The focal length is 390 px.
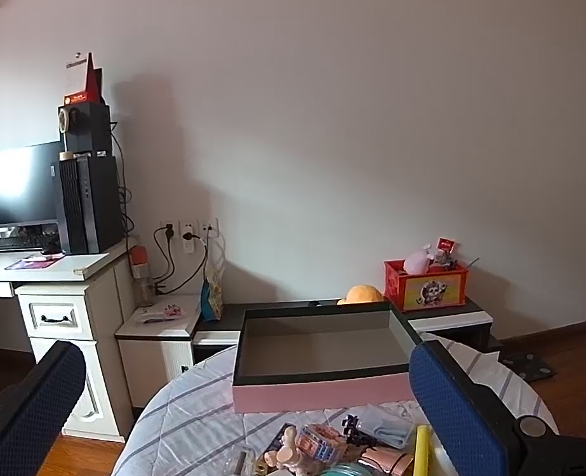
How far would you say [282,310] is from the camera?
721mm

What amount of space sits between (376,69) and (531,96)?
2.878ft

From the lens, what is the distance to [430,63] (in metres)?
1.615

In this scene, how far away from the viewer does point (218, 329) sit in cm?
148.7

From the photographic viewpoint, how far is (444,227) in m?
1.745

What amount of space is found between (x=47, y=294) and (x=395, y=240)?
144.4cm

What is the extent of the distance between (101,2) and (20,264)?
4.199 ft

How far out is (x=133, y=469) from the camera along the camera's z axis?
0.363m

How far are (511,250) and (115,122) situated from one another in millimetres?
2020

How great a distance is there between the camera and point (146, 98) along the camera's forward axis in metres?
1.566

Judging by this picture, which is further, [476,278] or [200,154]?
[476,278]

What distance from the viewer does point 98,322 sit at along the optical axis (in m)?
1.217

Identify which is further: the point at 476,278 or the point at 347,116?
the point at 476,278

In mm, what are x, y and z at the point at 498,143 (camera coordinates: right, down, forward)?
(1024, -449, 1695)

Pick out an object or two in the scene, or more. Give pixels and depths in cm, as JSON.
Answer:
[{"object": "pale doll-like toy", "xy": [286, 454], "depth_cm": 34.2}, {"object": "dark monitor", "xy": [16, 188], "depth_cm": 145.0}]

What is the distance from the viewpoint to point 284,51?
157.2cm

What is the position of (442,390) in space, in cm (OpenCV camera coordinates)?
(4.0, 3.9, 9.2)

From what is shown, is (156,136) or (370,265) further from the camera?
(370,265)
